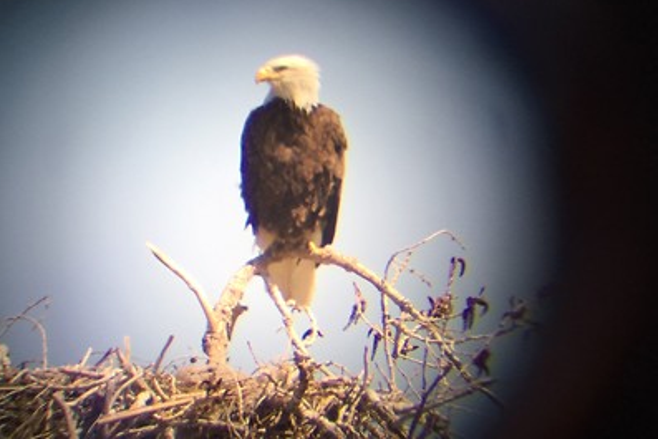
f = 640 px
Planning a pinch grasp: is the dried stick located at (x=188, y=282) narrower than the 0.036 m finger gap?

yes

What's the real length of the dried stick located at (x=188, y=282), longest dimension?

Looks like 0.30 m.

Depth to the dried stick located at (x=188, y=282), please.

Estimated at 1.87 m.

